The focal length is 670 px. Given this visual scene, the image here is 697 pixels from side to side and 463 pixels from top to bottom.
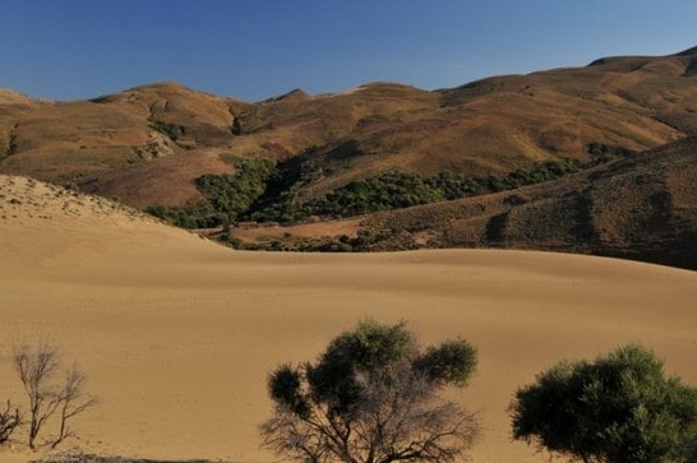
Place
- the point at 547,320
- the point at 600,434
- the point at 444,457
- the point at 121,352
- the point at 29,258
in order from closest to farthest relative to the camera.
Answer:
the point at 600,434 < the point at 444,457 < the point at 121,352 < the point at 547,320 < the point at 29,258

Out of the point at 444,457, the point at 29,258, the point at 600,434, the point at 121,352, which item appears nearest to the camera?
the point at 600,434

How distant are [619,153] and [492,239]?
1277 inches

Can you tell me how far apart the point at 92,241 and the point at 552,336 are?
74.0 feet

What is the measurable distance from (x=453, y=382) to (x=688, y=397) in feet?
13.1

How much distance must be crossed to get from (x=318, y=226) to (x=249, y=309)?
24.2 meters

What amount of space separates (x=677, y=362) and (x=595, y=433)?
909cm

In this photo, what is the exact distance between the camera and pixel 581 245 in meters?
37.3

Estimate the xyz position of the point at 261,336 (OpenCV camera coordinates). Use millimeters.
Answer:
(-2552, 3052, 19387)

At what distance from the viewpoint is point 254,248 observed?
42.1 m

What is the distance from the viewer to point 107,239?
109ft

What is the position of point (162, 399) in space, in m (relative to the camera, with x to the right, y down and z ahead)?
(-4.09, 3.71, 14.62)

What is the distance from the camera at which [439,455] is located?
36.8 feet

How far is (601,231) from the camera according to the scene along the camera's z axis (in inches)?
1504

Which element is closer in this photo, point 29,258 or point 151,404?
point 151,404

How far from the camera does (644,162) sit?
47.7 metres

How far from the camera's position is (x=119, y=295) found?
2392cm

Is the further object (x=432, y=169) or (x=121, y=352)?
(x=432, y=169)

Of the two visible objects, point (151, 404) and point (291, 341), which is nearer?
point (151, 404)

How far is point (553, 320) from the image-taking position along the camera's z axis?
21.1 meters

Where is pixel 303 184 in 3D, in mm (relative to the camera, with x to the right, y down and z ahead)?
(-4287, -4460, 62760)

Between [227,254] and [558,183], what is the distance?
88.2 feet

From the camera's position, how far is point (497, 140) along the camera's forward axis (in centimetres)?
6700
